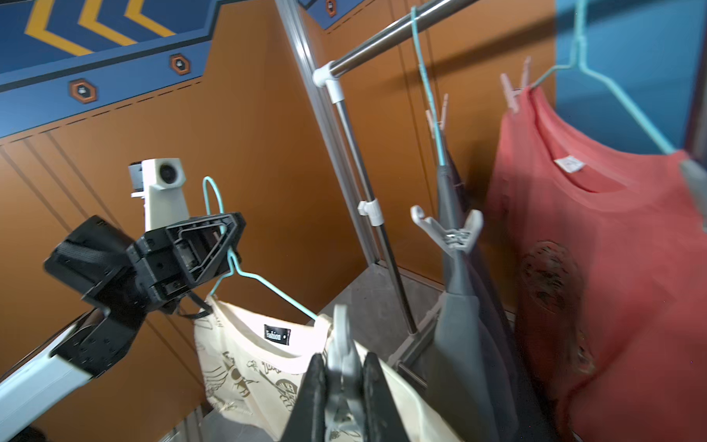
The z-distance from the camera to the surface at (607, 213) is 8 in.
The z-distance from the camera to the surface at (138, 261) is 10 in.
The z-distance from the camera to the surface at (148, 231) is 10 in.
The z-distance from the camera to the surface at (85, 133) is 21 in.
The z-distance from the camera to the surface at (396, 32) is 12 in.
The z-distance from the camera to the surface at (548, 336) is 16 in.
